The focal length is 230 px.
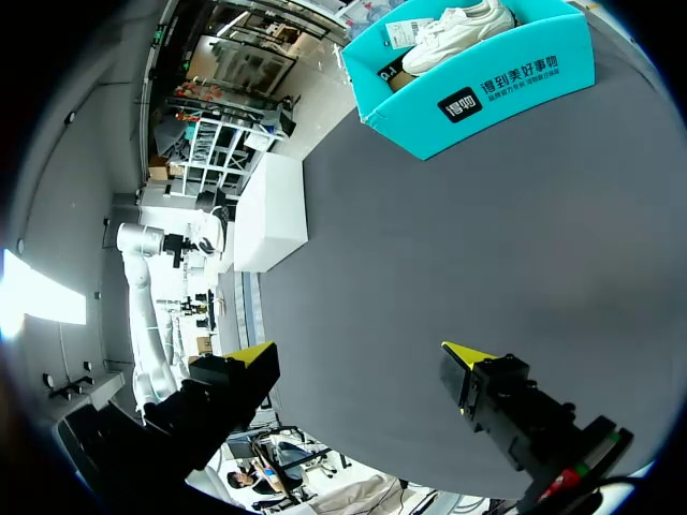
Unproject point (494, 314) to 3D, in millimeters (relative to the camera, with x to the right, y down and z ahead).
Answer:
(194, 73, 279)

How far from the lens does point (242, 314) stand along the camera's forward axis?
4.133 ft

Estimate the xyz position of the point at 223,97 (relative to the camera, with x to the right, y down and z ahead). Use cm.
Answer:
(-205.8, -253.1, 223.4)

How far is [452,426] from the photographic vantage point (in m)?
0.297

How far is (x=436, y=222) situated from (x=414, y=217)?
46 millimetres

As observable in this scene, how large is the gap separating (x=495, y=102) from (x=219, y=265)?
71.57 inches

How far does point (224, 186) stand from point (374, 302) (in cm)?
523.9

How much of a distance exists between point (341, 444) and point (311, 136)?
2.795m

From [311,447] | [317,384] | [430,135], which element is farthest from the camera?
[311,447]

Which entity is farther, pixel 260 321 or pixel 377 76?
pixel 260 321

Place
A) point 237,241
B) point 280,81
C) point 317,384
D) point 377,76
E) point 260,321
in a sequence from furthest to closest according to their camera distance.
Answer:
point 280,81 → point 260,321 → point 237,241 → point 317,384 → point 377,76

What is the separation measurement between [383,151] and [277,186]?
1.134 ft

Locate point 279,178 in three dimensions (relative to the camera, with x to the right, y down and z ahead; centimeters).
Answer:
(-24.7, -26.3, 62.9)

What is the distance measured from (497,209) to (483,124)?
0.145 m

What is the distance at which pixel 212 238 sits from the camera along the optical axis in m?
0.536

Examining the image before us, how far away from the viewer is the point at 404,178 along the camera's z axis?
1.333 ft

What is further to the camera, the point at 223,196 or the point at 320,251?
the point at 223,196

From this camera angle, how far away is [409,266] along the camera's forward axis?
39.4 cm

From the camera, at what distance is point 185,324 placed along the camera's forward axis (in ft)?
10.360

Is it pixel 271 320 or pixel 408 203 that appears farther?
pixel 271 320

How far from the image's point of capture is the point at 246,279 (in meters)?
1.271

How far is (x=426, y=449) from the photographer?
0.323 meters

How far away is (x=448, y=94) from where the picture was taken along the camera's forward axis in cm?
21.9
